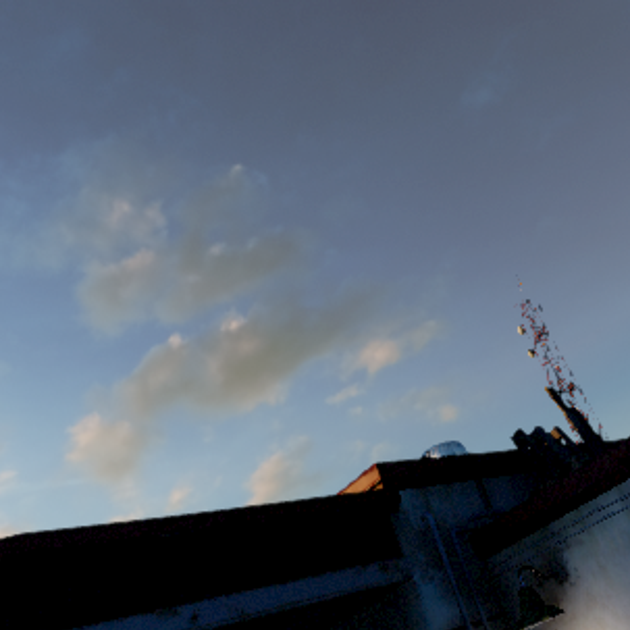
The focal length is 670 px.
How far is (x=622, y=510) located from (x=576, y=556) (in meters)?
0.64

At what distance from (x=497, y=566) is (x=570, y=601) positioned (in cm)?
82

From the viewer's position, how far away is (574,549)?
549 cm

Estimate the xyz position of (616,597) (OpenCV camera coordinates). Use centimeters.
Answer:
(245, 229, 514)

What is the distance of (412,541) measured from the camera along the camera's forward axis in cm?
608

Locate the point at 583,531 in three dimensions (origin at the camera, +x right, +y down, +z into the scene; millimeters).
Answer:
(2297, 1838, 5424)

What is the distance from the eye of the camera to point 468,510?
21.8 feet

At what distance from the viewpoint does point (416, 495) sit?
642 cm

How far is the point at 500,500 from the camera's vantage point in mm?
6935

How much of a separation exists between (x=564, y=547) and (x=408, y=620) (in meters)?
1.51

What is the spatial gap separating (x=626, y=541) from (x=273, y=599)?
2805mm

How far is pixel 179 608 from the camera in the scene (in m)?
4.83

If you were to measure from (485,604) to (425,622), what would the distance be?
2.36 ft

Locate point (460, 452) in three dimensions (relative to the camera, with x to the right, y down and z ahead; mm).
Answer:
(1811, 1666, 7938)

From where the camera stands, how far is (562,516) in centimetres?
561

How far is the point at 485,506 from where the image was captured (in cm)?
676

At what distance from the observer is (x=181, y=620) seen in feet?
15.7
